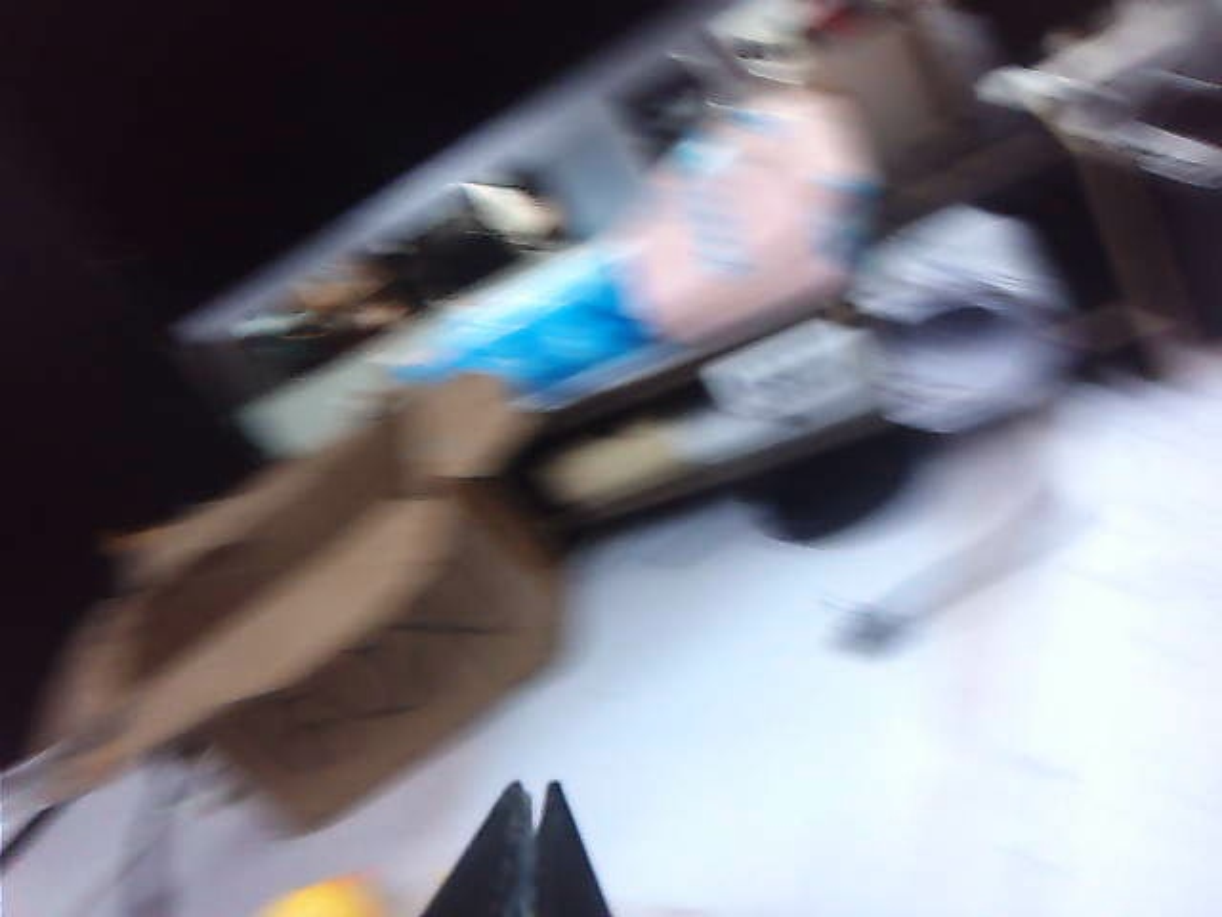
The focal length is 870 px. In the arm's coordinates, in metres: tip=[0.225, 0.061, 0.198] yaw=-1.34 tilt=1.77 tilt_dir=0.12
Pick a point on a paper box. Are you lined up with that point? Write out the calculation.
Paper box: pixel (327, 633)
Where the gripper would land, going straight down: below the image
Offset right in the image ≈ -0.167 m
Offset up in the image ≈ 0.250 m
Image right, in the arm's axes = (cos(yaw), sin(yaw)) = (cos(-1.34), sin(-1.34)) = (0.229, -0.973)
Image up, in the arm's axes = (-sin(yaw), cos(yaw)) = (0.973, 0.229)
Move = offset right × image right + offset up × image up = -0.167 × (0.229, -0.973) + 0.250 × (0.973, 0.229) = (0.205, 0.220) m
New position = tip + move = (0.225, 0.061) + (0.205, 0.220) = (0.430, 0.281) m
Distance to move = √(0.205² + 0.220²) = 0.301 m
Lined up (within 0.02 m)? 0.301 ≥ 0.02, so no
